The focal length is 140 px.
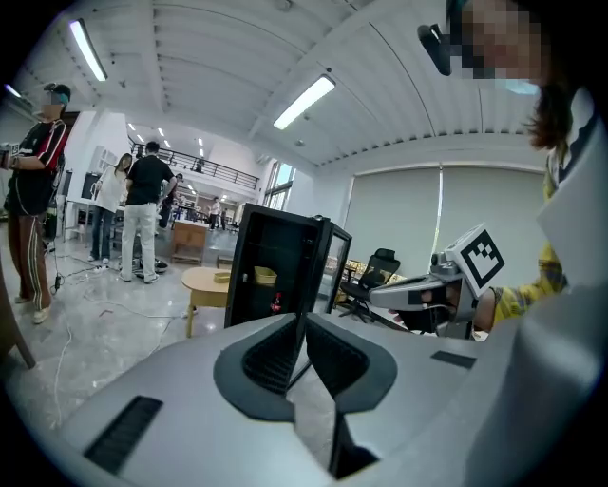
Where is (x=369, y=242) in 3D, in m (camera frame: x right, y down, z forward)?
(1.189, -0.020, 2.454)

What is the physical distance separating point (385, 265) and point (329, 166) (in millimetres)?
2700

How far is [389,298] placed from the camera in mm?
165

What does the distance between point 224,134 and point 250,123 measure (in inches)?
22.53

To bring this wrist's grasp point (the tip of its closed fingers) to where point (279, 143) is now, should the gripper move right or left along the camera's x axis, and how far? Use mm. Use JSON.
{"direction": "left", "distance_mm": 539}

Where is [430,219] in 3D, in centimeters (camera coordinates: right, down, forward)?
(184.4, -34.7, 165.9)

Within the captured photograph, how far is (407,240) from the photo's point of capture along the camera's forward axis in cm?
191.8

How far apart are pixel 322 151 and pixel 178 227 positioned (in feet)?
10.501

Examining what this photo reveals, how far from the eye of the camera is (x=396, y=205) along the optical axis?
2112 millimetres

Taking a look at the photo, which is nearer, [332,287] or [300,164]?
[332,287]

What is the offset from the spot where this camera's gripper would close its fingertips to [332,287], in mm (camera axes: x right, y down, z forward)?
(173, 218, 731)

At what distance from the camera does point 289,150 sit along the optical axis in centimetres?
309.7

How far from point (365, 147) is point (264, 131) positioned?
206.3cm

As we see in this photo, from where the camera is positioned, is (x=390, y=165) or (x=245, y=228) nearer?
(x=245, y=228)

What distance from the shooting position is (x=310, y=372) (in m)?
0.845

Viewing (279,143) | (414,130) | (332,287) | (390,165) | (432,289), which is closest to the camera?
(432,289)

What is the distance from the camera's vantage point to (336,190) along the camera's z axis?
10.158 ft

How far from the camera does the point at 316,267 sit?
587 mm

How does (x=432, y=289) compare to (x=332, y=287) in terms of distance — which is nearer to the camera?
(x=432, y=289)

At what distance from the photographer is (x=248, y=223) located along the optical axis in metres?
0.580

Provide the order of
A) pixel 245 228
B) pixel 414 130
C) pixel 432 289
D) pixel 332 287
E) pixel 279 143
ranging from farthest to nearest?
1. pixel 279 143
2. pixel 414 130
3. pixel 332 287
4. pixel 245 228
5. pixel 432 289

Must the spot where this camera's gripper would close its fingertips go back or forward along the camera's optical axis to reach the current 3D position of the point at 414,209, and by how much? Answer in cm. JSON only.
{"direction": "forward", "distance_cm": 175.4}

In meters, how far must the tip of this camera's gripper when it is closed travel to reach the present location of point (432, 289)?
0.145

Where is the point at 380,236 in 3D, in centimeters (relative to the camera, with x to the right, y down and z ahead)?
(132.6, -11.7, 228.8)

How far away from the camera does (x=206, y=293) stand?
2.667ft

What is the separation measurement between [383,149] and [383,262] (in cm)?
204.2

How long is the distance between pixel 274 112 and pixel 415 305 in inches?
109.60
